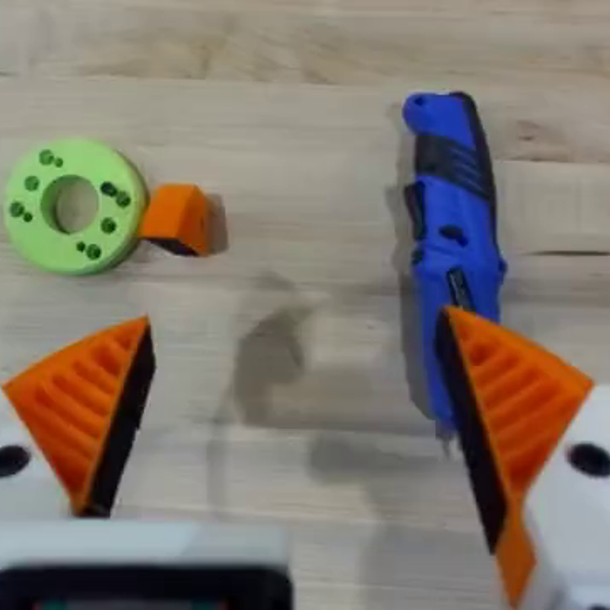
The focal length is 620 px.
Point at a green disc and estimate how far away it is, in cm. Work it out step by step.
Pixel: (78, 253)
Opposite edges: (75, 141), (75, 273)
Apparent size = 273 - 141 = 132 px
Actual size ≈ 8.5 cm
Depth = focal length × actual size / apparent size = 620 × 8.5 / 132 = 39.9 cm
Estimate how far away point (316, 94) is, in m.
0.411
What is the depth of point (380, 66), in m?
0.410
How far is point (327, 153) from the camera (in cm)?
40.9
